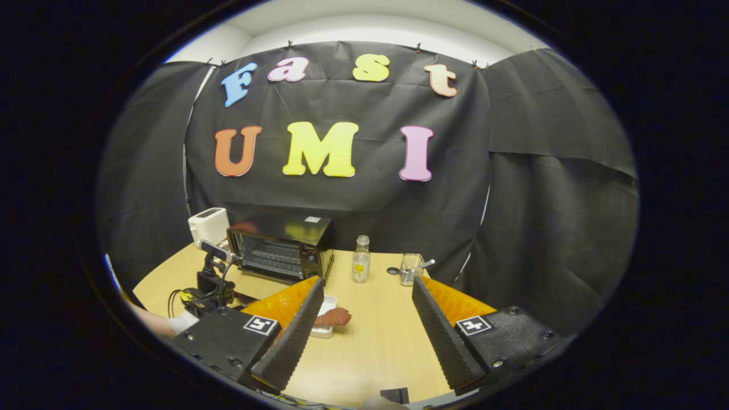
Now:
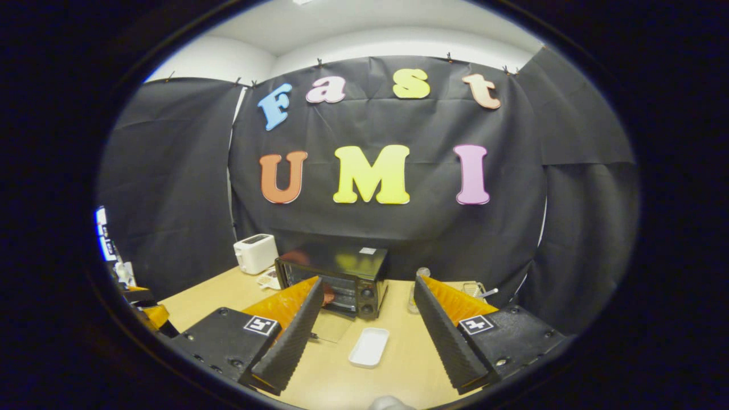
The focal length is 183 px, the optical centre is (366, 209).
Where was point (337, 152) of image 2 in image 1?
[289, 127]
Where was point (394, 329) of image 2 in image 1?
[341, 297]
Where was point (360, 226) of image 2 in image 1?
[307, 197]
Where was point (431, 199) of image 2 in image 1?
[375, 173]
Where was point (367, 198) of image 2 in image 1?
[314, 170]
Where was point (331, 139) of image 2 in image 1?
[285, 115]
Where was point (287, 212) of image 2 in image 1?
[238, 185]
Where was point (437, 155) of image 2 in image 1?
[384, 134]
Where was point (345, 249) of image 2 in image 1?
[292, 219]
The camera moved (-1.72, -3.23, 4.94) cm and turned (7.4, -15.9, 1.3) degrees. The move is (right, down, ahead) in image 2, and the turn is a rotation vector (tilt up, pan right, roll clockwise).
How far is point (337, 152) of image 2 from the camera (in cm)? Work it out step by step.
In image 1: (289, 127)
Lens distortion: too large to triangulate
Depth ≈ 82.5 cm
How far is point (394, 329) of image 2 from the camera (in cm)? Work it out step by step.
In image 1: (341, 297)
Lens distortion: too large to triangulate
Depth ≈ 42.8 cm
